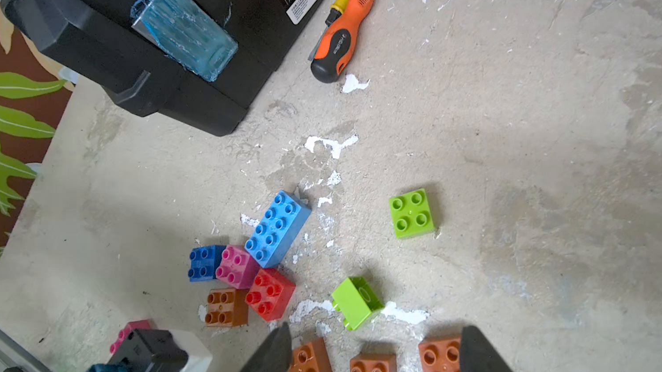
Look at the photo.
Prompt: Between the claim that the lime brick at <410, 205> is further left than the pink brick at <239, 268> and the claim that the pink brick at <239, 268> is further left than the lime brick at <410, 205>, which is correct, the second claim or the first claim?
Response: the second claim

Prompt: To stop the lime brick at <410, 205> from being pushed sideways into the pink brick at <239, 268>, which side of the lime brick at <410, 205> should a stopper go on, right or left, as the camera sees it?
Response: left

